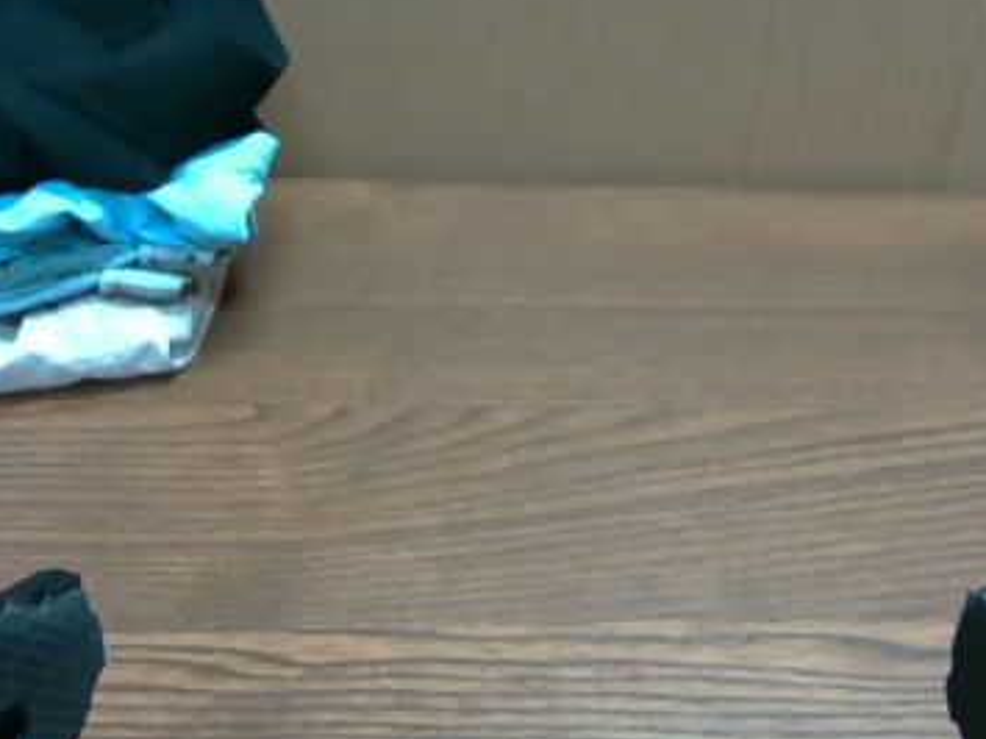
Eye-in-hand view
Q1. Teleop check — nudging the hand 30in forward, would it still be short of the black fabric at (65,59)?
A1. No.

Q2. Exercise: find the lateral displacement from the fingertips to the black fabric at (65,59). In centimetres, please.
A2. Left: 20.6cm.

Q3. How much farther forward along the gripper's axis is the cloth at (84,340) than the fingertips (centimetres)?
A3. 27.0cm.

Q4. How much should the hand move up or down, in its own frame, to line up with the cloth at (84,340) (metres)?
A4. Down: 0.113m.

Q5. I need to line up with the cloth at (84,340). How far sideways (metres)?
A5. Left: 0.191m.

